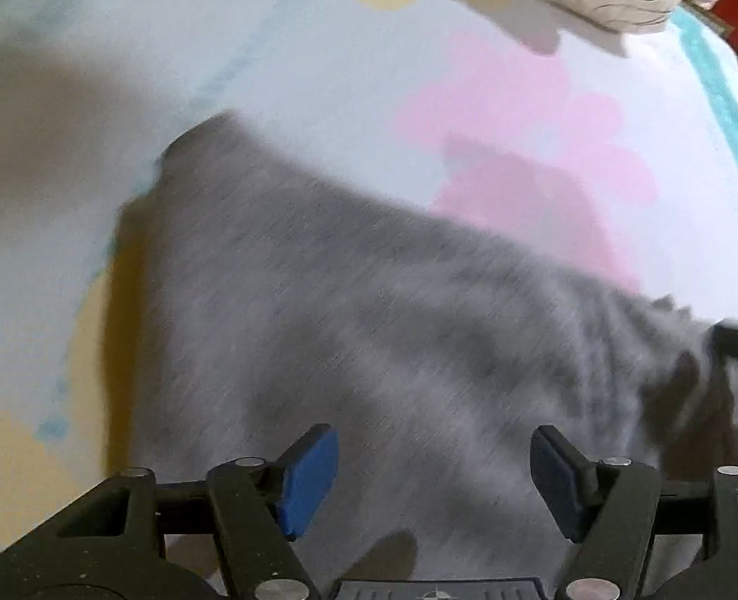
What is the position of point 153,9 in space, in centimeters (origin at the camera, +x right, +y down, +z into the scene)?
(-16.4, -20.8, 31.6)

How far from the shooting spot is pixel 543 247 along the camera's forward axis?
0.306 meters

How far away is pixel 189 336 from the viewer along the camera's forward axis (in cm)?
17.4

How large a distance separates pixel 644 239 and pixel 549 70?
0.188 metres

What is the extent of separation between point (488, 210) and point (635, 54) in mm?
406

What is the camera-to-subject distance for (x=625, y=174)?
0.380 m

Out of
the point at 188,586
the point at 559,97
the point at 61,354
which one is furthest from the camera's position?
the point at 559,97

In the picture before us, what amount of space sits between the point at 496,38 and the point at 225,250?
0.359 metres

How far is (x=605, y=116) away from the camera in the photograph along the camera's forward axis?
41.6 centimetres

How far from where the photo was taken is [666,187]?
1.292 feet

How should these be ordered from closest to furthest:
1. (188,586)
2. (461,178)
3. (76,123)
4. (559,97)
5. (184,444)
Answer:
(188,586), (184,444), (76,123), (461,178), (559,97)

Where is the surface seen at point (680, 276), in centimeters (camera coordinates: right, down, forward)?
(23.0, -1.8, 34.1)

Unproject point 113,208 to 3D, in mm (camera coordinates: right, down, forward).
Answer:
(-127, -45, 234)

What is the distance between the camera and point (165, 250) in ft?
0.606

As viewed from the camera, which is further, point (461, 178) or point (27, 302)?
point (461, 178)

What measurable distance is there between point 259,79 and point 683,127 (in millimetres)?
438

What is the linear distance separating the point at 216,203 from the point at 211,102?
124 mm

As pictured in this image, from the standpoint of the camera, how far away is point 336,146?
0.297 metres

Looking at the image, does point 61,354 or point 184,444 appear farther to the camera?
point 61,354

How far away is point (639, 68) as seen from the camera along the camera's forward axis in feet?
1.654

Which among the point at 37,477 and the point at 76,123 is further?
the point at 76,123

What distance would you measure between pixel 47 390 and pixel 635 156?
17.71 inches

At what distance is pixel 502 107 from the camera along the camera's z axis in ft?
1.207
